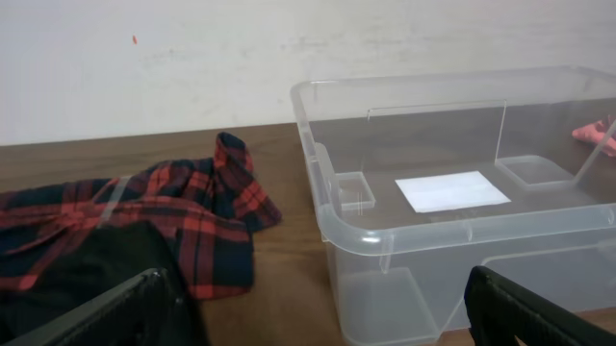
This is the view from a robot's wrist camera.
how much left or right till im lined up with the plaid cloth seen at x=199, y=197 Left: 11.9 centimeters.
How far is the dark garment seen at x=118, y=251 from my fingertips? 22.2 centimeters.
How far must the jaws travel forward to reach the level of the plaid cloth seen at x=199, y=197? 21.9 centimeters.
